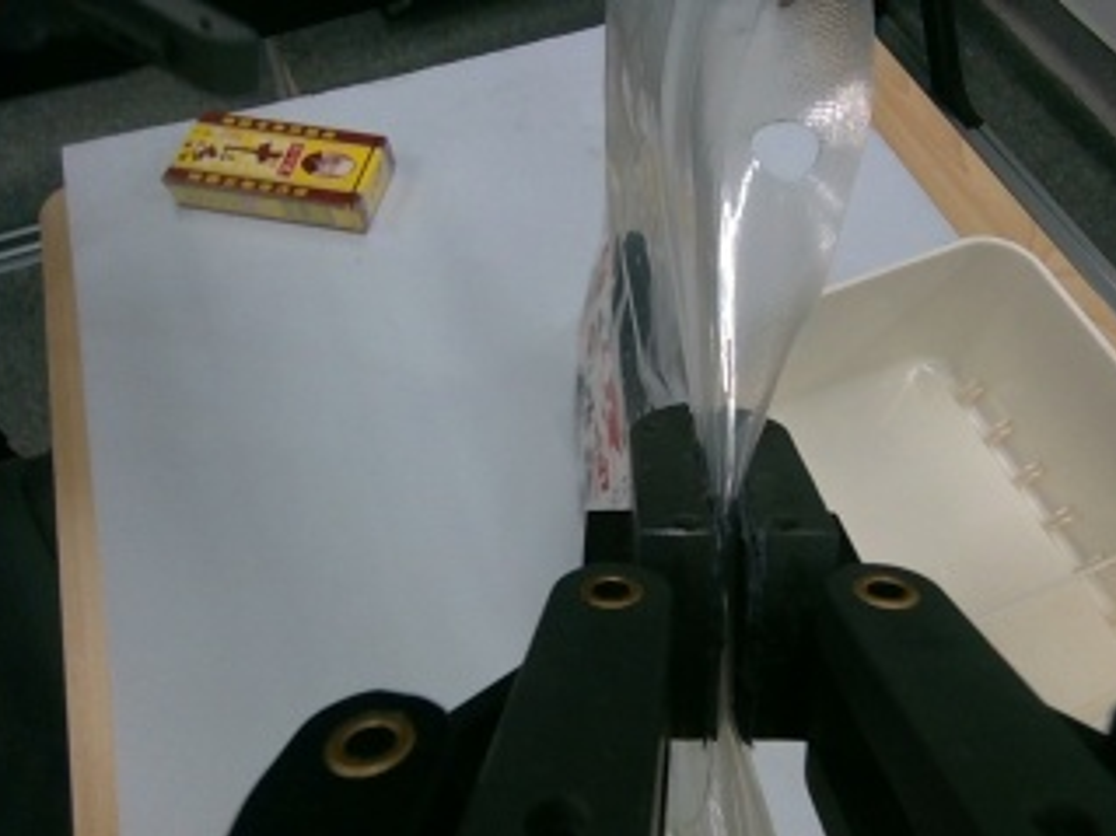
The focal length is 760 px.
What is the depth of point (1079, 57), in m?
1.397
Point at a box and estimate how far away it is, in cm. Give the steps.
Location: (264, 166)
Endpoints: (175, 154), (387, 185)
Size in pixels = sqrt((387 - 175)^2 + (185 - 154)^2) = 214 px
Real size: about 13.1 cm
Depth = focal length * real size / size in pixels = 760 * 13.1 / 214 = 46.5 cm
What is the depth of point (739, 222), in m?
0.095
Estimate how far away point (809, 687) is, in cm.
7.9
